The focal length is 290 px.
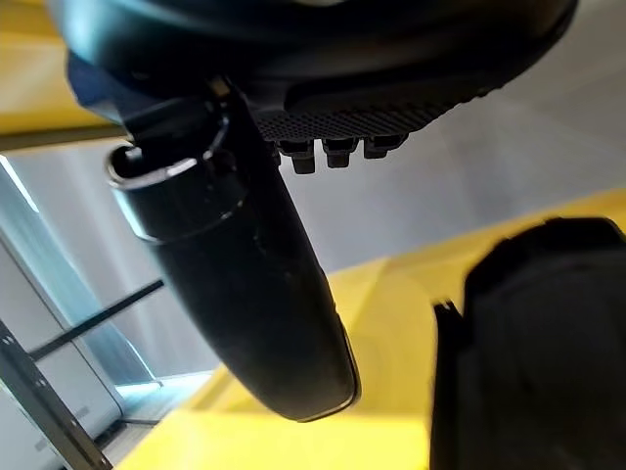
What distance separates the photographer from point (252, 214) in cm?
5.6

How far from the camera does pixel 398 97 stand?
60 millimetres

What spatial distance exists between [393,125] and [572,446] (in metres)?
0.175

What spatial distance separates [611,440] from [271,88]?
206 millimetres

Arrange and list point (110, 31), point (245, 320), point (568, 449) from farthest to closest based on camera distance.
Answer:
point (568, 449) > point (245, 320) > point (110, 31)

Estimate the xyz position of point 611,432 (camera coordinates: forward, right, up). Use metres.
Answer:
(0.136, 0.142, -0.089)

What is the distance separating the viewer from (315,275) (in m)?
0.072

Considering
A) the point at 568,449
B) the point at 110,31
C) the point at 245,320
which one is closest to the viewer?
the point at 110,31

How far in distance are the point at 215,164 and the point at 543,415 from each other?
200 mm

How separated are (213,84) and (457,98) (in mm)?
49

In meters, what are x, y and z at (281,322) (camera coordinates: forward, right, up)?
(0.065, -0.007, -0.017)

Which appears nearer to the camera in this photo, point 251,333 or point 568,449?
point 251,333

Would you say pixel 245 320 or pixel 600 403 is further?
pixel 600 403

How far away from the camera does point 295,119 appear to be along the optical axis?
7.2 centimetres

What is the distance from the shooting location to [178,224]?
52mm

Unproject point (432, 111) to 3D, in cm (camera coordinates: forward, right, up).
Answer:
(6.8, 2.7, 3.1)

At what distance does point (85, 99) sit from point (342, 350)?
81mm

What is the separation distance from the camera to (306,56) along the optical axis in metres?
0.047

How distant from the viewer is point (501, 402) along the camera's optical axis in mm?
164

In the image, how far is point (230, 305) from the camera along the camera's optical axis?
2.38 inches

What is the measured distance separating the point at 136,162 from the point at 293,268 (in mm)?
36

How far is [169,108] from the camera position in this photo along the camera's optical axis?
49mm

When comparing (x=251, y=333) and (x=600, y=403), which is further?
(x=600, y=403)
